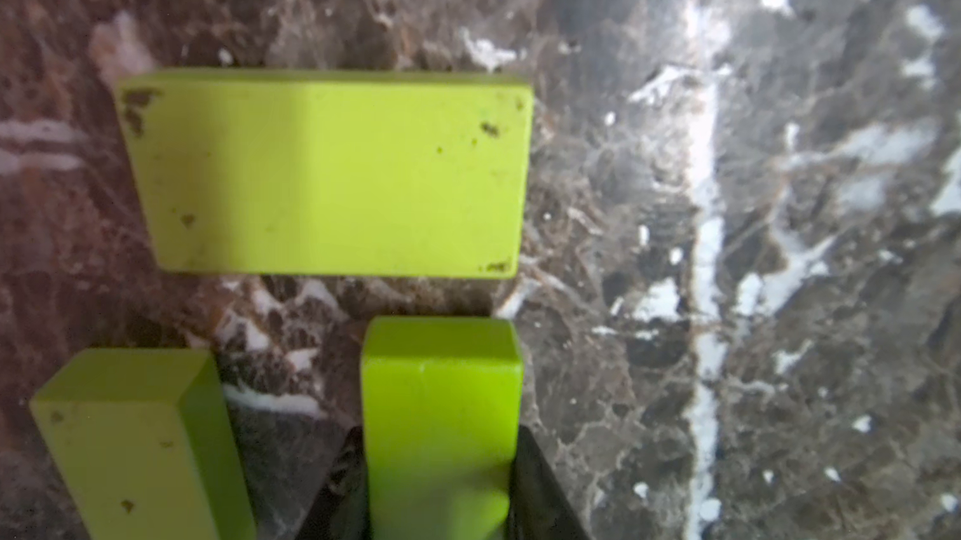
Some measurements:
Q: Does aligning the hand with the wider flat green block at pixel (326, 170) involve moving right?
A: no
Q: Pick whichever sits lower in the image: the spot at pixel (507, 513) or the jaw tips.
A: the spot at pixel (507, 513)
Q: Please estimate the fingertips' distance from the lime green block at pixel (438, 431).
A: 0.022 m
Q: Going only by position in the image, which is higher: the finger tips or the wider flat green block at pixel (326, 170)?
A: the wider flat green block at pixel (326, 170)
